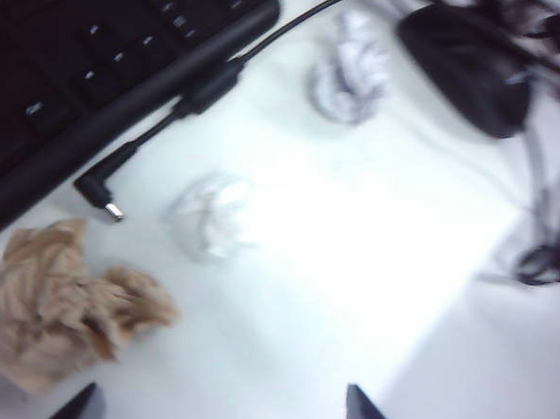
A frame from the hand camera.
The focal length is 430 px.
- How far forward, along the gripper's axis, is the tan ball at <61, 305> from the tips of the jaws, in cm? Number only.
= 5.9
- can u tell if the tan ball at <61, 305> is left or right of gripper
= left
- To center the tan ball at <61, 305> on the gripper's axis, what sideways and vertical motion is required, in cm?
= left: 6.6 / down: 2.7
